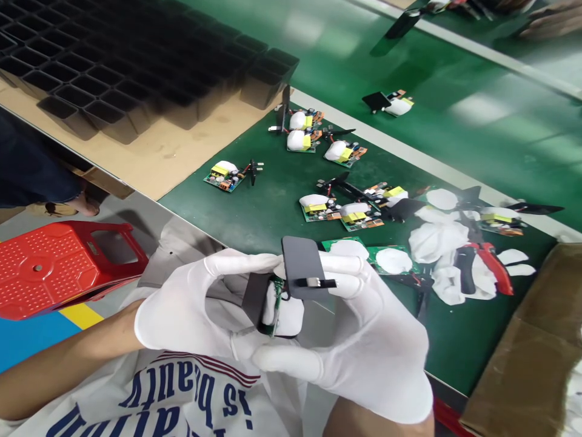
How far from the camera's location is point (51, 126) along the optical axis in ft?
0.69

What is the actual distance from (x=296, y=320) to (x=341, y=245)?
0.614ft

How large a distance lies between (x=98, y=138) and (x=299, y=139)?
0.32 metres

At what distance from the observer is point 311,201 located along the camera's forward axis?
32.7 cm

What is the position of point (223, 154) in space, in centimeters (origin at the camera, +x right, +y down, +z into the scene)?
(-10.5, -14.0, 31.2)

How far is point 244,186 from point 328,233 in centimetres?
15.7

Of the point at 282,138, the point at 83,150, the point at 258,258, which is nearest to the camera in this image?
the point at 258,258

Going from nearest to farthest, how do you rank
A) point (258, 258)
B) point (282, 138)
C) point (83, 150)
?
point (258, 258), point (83, 150), point (282, 138)

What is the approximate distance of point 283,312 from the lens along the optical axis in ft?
0.49

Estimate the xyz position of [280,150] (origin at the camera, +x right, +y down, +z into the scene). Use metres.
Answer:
(-0.017, -0.151, 0.355)

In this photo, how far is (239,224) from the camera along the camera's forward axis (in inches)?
11.62

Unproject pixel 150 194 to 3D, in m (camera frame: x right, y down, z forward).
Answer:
(-0.199, -0.048, 0.248)

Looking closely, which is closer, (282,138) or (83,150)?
(83,150)

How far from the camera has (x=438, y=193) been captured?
1.378 ft

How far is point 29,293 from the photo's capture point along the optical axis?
323mm

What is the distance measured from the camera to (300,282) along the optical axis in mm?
140

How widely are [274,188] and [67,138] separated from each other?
0.35 meters

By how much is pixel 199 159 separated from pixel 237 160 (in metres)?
0.06

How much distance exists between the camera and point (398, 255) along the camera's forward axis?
1.148ft

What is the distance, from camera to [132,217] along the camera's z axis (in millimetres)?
850

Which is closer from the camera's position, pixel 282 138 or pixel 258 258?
pixel 258 258

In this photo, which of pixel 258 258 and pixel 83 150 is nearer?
pixel 258 258

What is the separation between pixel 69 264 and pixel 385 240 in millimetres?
720
